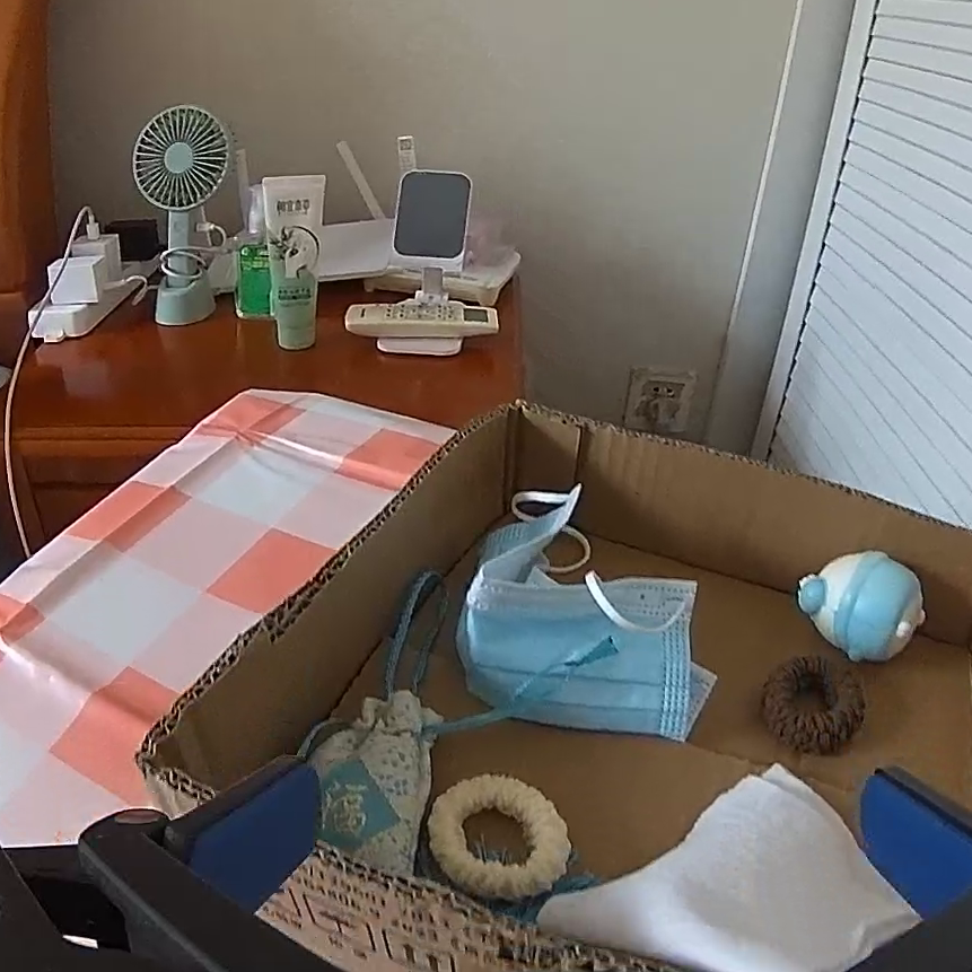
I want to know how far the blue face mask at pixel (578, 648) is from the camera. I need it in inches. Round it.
The camera is 12 inches from the blue face mask at pixel (578, 648).
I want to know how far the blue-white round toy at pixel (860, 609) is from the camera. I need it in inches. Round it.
The camera is 13 inches from the blue-white round toy at pixel (860, 609).
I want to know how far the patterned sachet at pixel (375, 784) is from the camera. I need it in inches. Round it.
The camera is 10 inches from the patterned sachet at pixel (375, 784).
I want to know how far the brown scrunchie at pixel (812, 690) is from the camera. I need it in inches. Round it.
The camera is 13 inches from the brown scrunchie at pixel (812, 690).
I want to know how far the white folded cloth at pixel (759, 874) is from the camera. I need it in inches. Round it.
The camera is 9 inches from the white folded cloth at pixel (759, 874).
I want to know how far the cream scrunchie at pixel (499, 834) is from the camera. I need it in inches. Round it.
The camera is 11 inches from the cream scrunchie at pixel (499, 834).
